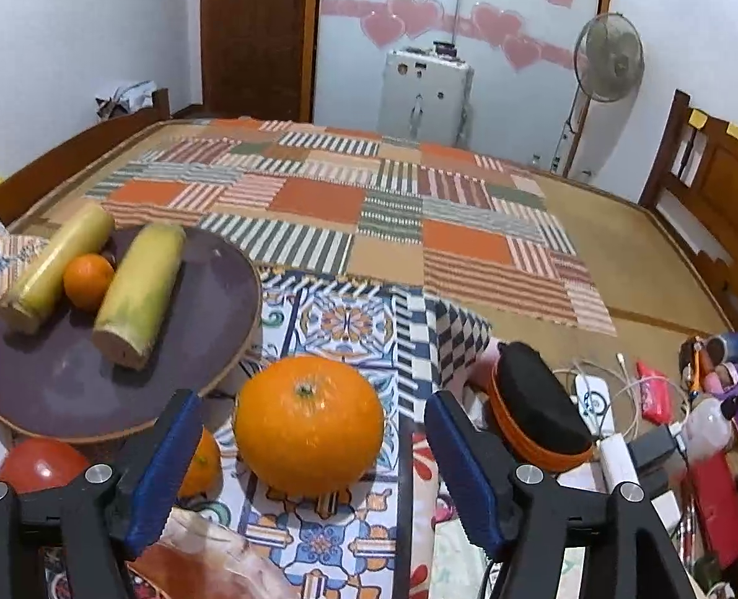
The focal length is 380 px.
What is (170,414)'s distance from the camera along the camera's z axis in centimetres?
8.9

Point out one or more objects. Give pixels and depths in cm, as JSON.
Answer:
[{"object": "pinkish peeled fruit segment", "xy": [236, 592], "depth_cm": 10.0}]

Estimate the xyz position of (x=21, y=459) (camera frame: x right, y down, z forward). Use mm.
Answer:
(-129, 63, 91)

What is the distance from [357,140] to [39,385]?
1114 millimetres

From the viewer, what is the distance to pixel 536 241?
784mm

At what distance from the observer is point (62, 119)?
3.849ft

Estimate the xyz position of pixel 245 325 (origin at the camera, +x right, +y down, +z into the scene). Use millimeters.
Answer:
(-66, 14, 198)

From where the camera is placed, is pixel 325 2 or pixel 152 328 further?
pixel 325 2

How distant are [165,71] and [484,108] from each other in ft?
6.532

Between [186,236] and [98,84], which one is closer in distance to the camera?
[186,236]

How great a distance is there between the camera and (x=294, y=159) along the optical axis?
929mm

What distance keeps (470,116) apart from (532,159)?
1.411 feet

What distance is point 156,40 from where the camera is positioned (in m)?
1.707

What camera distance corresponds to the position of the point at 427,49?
1484 mm

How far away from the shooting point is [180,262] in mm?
230

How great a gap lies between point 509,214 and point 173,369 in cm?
84.7

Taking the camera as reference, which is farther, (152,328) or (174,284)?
(174,284)

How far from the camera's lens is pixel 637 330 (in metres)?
0.614
